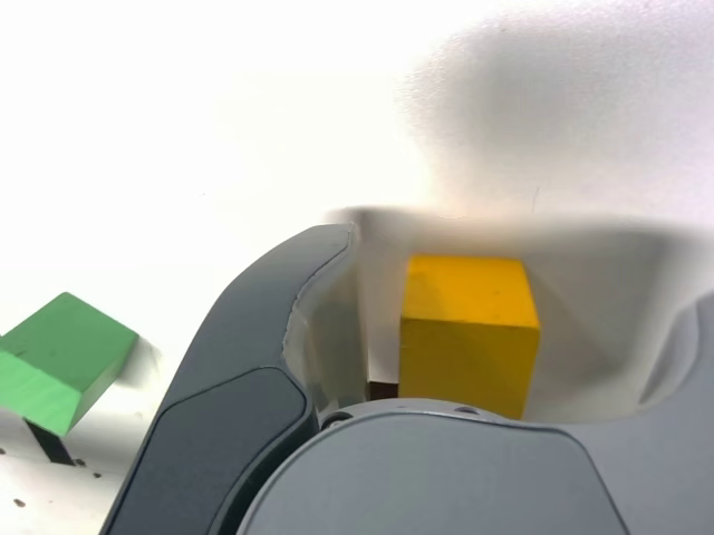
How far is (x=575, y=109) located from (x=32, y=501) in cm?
43.0

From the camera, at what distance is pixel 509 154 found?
0.456 ft

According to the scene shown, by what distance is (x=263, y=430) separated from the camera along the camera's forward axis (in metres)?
0.065

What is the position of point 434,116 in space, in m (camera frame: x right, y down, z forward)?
(0.026, -0.048, 0.138)

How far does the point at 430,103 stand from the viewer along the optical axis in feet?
0.446

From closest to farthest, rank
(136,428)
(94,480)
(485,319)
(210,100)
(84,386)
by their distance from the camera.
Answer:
(485,319)
(210,100)
(84,386)
(136,428)
(94,480)

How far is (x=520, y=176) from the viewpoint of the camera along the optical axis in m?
0.142

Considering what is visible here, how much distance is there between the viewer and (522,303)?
0.440 ft

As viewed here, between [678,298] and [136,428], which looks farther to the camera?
[136,428]

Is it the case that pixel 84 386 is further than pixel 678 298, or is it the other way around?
pixel 84 386

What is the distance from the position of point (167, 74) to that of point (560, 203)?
5.47 inches

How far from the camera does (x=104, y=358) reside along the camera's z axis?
0.195m

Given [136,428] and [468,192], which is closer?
[468,192]

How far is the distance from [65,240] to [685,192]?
0.240m

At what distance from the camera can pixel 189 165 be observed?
6.39 inches

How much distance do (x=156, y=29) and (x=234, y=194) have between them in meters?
0.059

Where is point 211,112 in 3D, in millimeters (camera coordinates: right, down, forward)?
(-49, -54, 150)

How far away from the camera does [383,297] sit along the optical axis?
176 millimetres

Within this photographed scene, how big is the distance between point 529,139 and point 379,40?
55mm

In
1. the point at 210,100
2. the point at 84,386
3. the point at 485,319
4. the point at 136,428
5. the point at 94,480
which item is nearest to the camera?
the point at 485,319

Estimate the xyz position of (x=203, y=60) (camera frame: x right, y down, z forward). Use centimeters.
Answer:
(-4.9, -6.8, 14.2)

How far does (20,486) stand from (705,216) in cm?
43.8

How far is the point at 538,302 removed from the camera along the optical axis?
6.44 inches
